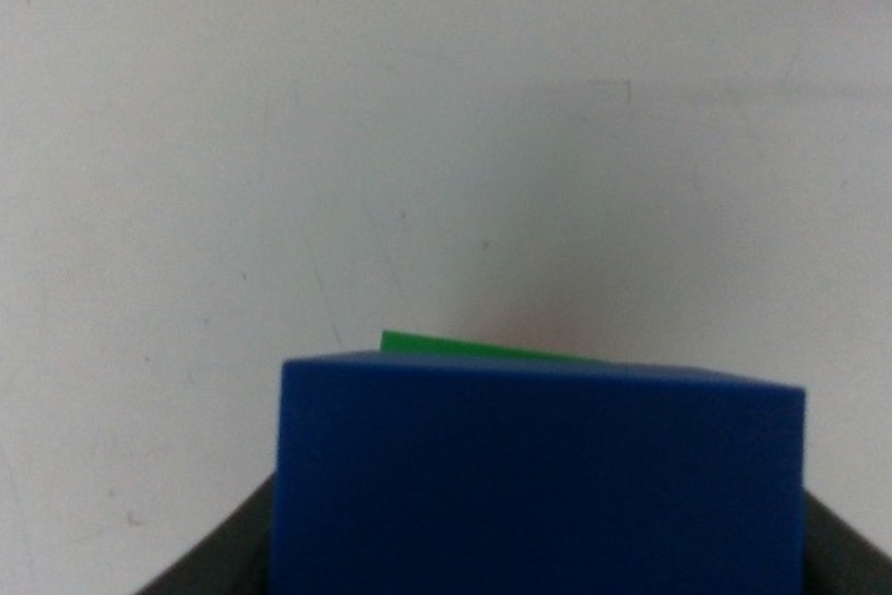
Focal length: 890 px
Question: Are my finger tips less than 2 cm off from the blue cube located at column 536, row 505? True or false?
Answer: False

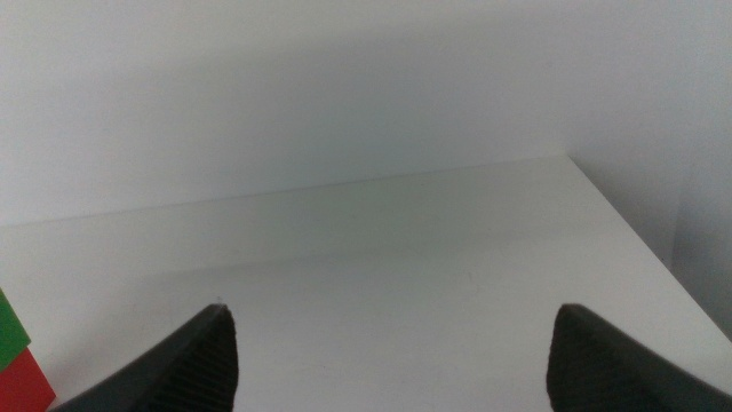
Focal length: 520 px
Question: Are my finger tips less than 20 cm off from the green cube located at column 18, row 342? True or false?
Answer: False

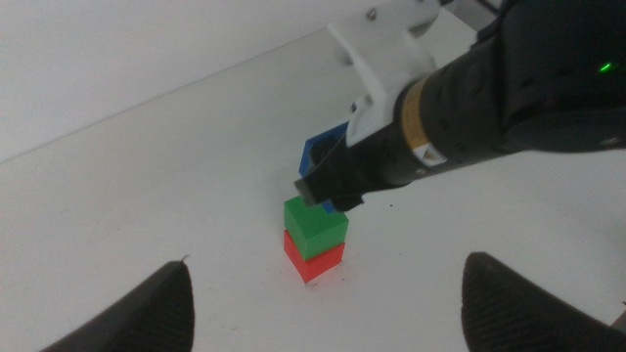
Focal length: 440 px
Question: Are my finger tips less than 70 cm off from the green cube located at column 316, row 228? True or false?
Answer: True

